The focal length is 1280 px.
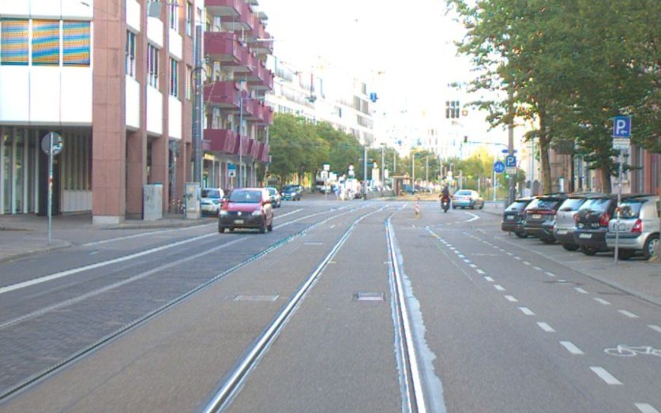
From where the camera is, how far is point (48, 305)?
17092 mm

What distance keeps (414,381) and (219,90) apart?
6746 centimetres

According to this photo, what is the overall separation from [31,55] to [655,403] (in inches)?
1813

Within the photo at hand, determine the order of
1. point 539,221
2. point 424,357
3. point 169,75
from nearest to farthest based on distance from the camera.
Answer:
point 424,357 → point 539,221 → point 169,75

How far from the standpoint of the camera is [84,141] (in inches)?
2504

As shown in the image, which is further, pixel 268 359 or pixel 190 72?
pixel 190 72

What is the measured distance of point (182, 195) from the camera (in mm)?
69441

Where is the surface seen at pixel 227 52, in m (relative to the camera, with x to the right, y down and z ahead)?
(-6.12, -8.77, 76.77)

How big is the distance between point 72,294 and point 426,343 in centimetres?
760

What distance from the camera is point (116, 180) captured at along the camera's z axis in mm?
52648

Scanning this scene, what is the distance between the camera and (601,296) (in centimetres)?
1929

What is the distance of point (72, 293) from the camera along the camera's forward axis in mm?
19249

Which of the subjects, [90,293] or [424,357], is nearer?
[424,357]

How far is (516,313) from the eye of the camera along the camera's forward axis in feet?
53.5

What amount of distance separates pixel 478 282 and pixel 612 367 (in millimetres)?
9915

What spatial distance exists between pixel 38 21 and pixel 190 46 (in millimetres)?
18825

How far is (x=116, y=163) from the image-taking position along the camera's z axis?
52.7m

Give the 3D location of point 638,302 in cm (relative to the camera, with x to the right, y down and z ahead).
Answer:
(454, 134, 1860)

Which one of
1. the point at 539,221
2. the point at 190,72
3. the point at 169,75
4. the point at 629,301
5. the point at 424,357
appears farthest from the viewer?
the point at 190,72

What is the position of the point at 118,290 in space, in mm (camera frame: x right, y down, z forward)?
(-3196, 1206, 19554)

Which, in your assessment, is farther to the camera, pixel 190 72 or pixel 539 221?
pixel 190 72

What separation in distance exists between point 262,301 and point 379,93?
4503cm

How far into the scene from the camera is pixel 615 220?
29085mm
